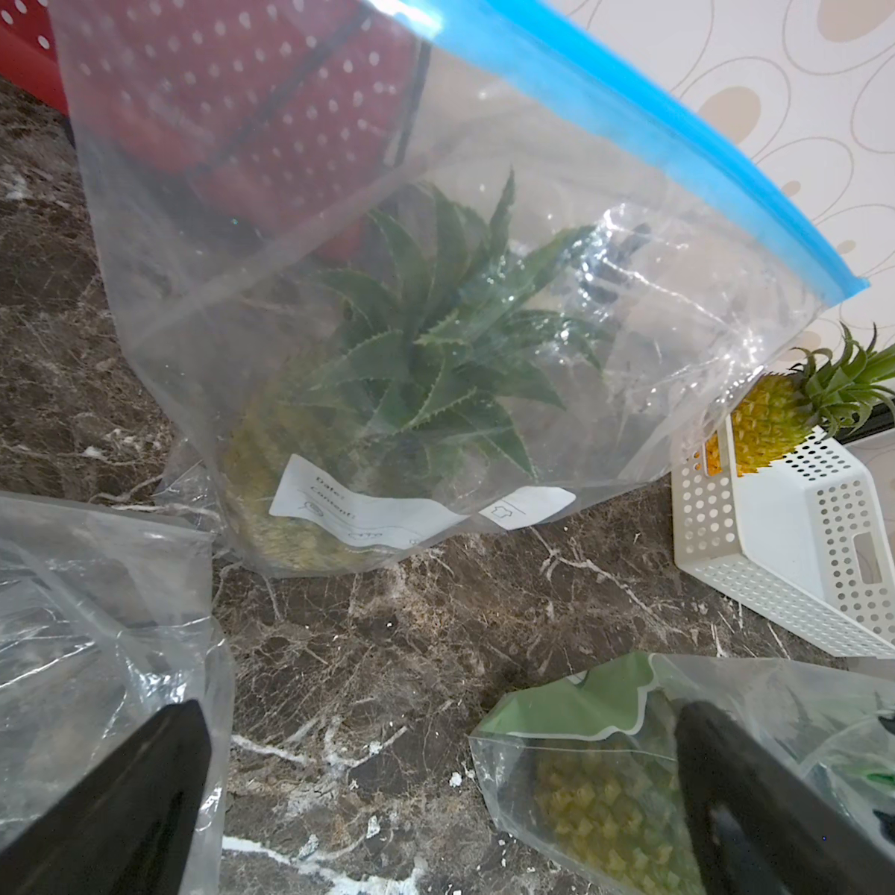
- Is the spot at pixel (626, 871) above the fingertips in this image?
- No
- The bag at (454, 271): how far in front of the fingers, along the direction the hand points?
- Roughly 64 mm
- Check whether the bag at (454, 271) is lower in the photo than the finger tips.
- No
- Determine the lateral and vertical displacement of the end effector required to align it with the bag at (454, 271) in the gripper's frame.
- Right 4 mm, then up 69 mm
